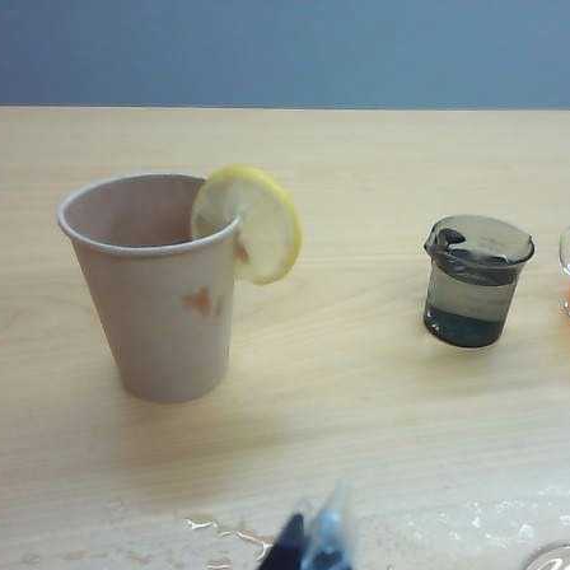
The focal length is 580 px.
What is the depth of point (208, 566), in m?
0.22
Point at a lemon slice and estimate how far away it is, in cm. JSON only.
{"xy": [243, 191], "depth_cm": 25.4}
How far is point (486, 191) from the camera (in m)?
0.54
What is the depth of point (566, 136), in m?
0.70
